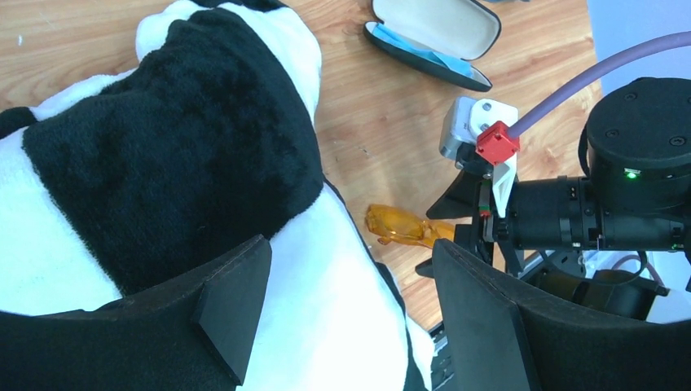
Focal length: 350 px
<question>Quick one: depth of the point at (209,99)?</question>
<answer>178 millimeters</answer>
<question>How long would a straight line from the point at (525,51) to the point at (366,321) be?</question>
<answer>445 millimeters</answer>
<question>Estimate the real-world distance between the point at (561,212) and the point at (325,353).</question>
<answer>193 millimeters</answer>
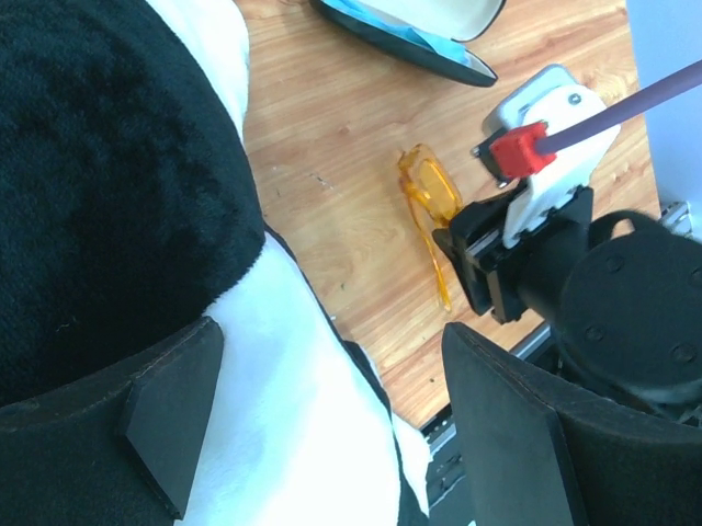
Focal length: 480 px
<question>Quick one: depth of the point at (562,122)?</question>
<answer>213 millimeters</answer>
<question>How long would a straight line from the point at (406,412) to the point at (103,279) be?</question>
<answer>330 millimeters</answer>
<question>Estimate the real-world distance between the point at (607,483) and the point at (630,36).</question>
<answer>634 millimeters</answer>
